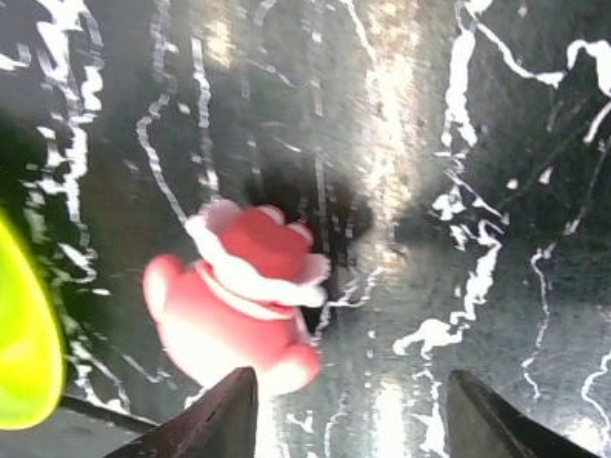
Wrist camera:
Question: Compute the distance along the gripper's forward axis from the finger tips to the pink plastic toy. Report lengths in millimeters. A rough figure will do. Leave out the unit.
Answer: 27

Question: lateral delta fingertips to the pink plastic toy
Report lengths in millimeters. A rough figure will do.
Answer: left by 36

